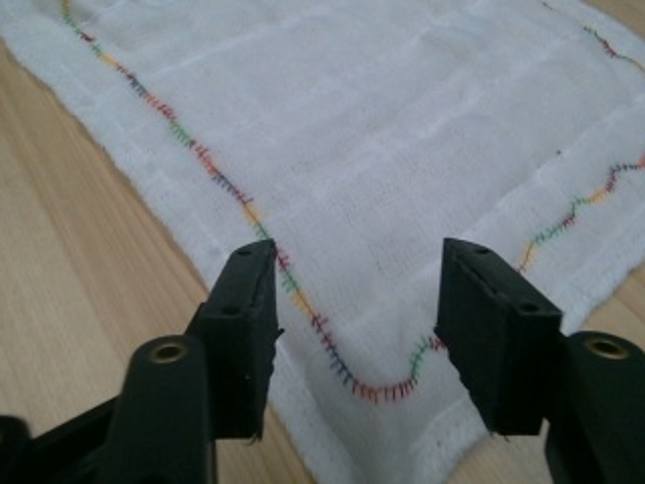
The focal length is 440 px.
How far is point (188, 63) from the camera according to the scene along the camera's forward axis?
8.19 inches

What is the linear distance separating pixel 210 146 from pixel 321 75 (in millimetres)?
67

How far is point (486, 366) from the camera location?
77 mm

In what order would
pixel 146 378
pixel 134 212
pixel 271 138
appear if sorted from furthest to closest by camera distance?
pixel 271 138
pixel 134 212
pixel 146 378

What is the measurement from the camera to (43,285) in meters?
0.147

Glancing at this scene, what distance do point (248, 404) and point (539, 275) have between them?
0.424 ft

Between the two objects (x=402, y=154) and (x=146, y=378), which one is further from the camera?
(x=402, y=154)

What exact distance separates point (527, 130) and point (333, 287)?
122 mm

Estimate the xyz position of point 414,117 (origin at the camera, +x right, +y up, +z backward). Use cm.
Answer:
(4.2, 5.6, -19.9)

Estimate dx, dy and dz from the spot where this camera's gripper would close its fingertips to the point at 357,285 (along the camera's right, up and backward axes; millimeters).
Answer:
(4, -9, -42)

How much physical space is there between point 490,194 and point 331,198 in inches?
2.59

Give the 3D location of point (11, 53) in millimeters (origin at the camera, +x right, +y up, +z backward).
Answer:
(-146, 89, -204)

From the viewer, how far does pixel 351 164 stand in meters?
0.183

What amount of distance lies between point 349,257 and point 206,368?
100 mm

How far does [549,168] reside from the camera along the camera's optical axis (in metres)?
0.189

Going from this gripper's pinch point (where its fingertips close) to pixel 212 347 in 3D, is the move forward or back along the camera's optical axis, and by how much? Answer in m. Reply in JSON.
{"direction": "back", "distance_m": 0.042}

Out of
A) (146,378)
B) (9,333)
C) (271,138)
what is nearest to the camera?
(146,378)

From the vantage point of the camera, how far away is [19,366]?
0.436 feet

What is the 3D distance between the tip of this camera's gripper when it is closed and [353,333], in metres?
0.041

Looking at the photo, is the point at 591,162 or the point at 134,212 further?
the point at 591,162

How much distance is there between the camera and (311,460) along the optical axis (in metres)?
0.125

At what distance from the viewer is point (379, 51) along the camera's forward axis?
0.730 ft

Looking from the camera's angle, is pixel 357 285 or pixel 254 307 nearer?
pixel 254 307

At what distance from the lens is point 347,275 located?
0.157 metres

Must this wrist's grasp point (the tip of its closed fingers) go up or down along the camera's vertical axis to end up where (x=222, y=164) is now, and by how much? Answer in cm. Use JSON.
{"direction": "up", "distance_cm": 3.8}

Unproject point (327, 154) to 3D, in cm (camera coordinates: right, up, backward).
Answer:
(0.2, 3.7, -18.4)

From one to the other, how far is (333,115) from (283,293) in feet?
0.290
